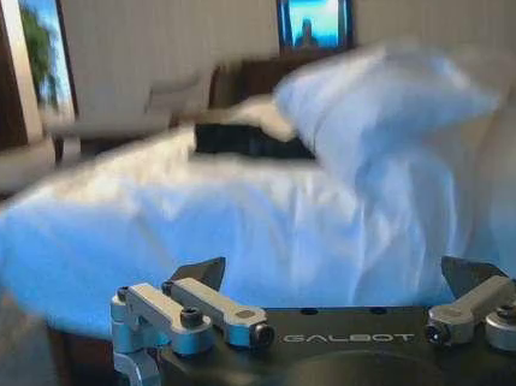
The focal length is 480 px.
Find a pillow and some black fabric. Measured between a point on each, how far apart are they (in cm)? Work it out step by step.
Pillow: pixel (361, 104), depth: about 94.0 cm
Black fabric: pixel (214, 138), depth: about 128.0 cm
Offset across the image: about 36.2 cm
Depth offset = 128.0 - 94.0 = 34.0 cm
Total distance = sqrt(offset across the image^2 + depth offset^2) = sqrt(36.2^2 + 34.0^2) = 49.7 cm
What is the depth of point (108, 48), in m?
4.87
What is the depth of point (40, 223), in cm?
100.3
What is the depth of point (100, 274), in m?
0.95
